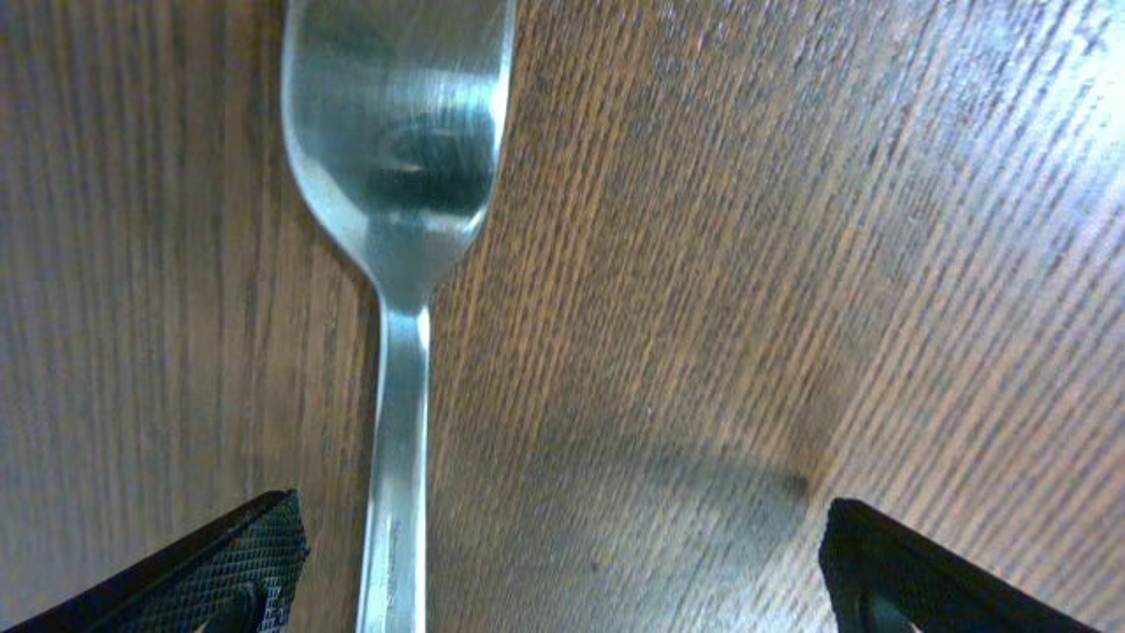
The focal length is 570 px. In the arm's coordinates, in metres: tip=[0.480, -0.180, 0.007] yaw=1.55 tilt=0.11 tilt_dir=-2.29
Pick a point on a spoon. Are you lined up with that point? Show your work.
Spoon: at (396, 64)
Spot straight below the gripper: (561, 484)
Gap right in the picture ≈ -0.022 m
Gap up in the picture ≈ 0.071 m
Picture right, in the arm's axes = (cos(yaw), sin(yaw)) = (cos(1.55), sin(1.55)) = (0.021, 1.000)
Picture up, in the arm's axes = (-sin(yaw), cos(yaw)) = (-1.000, 0.021)
Move = gap right × picture right + gap up × picture up = -0.022 × (0.021, 1.000) + 0.071 × (-1.000, 0.021) = (-0.071, -0.021) m
New position = tip + move = (0.480, -0.180) + (-0.071, -0.021) = (0.409, -0.201) m
Distance to move = √((-0.071)² + (-0.021)²) = 0.074 m
Lined up (within 0.02 m)? 0.074 ≥ 0.02, so no
